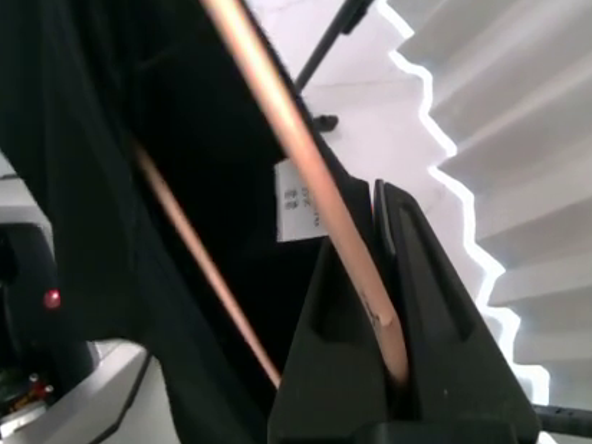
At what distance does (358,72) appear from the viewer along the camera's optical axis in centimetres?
139.7

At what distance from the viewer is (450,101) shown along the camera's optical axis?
4.719ft

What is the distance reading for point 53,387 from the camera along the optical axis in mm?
823

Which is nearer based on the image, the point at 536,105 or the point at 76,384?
the point at 76,384

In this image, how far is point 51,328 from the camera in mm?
761

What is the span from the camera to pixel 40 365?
800 mm

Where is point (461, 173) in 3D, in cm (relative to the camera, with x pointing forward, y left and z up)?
(143.5, -52.9, 15.6)

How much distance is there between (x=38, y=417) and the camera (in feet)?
2.36

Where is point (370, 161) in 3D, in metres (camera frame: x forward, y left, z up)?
(1.336, -0.217, 0.177)

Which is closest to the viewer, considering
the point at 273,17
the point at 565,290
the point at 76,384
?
the point at 76,384

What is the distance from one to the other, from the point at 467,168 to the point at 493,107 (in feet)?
0.67

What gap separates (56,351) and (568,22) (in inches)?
51.33

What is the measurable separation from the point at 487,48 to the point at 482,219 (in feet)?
1.68

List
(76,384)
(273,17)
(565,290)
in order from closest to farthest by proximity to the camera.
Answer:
(76,384) → (565,290) → (273,17)

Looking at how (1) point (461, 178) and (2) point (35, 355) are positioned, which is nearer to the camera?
(2) point (35, 355)

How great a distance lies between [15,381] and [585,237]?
1.22 m

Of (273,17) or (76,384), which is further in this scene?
(273,17)

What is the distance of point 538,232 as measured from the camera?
1.20 meters

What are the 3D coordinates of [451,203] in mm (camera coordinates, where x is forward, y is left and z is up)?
(1396, -482, 58)

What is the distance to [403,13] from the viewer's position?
1499mm

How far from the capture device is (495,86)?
132.2 centimetres

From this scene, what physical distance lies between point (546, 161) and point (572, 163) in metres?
0.08

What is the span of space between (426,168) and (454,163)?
12.2cm
